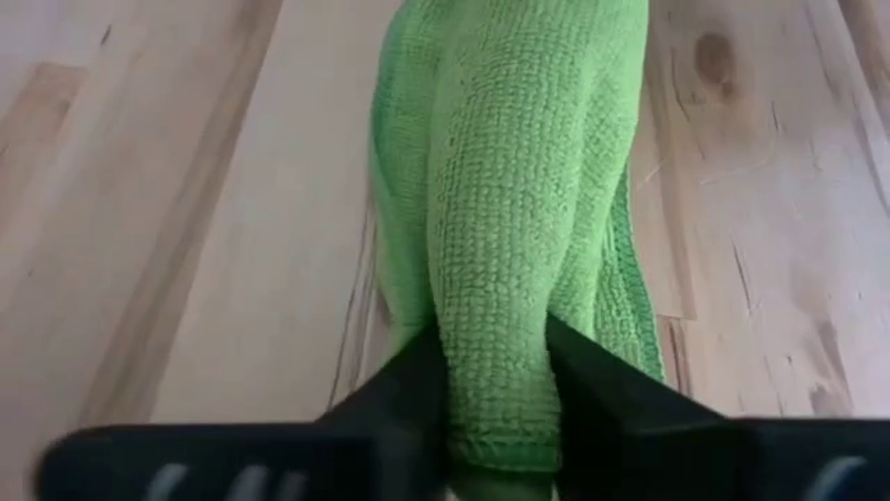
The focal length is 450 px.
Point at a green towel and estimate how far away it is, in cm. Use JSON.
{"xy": [511, 77], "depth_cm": 8.9}
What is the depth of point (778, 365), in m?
0.116
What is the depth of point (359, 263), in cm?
10.9
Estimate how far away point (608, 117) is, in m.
0.102
